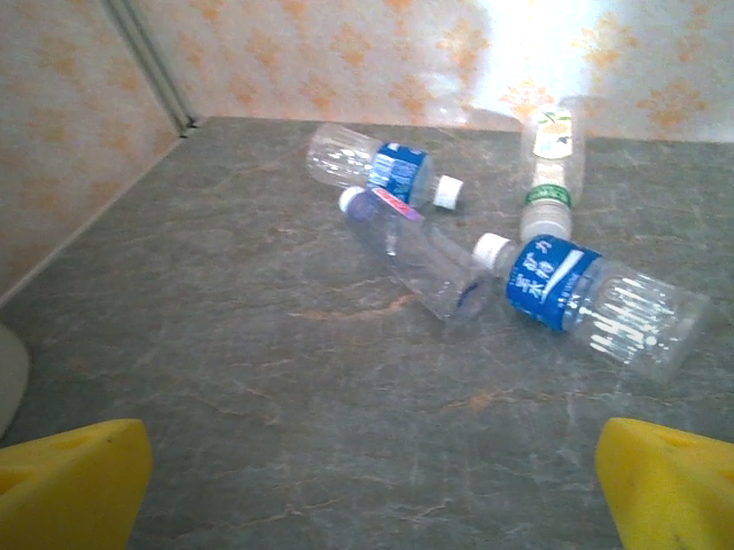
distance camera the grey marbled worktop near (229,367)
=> 0.390 meters
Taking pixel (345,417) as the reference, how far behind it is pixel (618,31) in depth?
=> 0.085 meters
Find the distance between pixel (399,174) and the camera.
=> 0.435 meters
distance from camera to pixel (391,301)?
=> 0.401 meters
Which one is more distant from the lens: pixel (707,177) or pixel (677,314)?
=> pixel (707,177)
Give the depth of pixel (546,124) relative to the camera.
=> 0.429 meters
